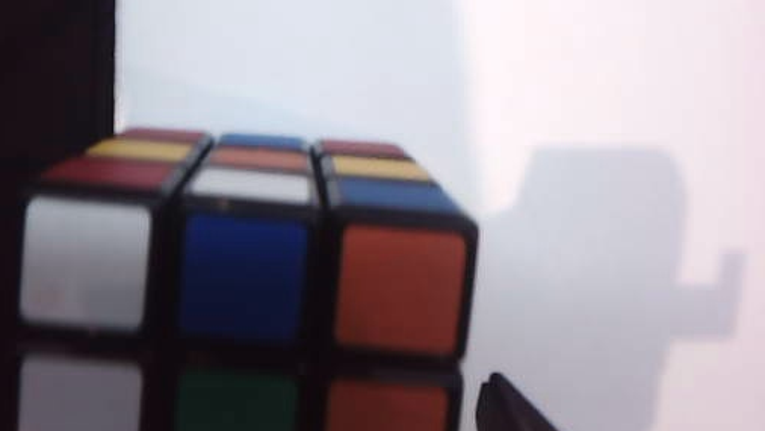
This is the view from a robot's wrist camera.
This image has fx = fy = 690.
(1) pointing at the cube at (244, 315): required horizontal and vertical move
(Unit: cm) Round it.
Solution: right 0 centimetres, up 2 centimetres
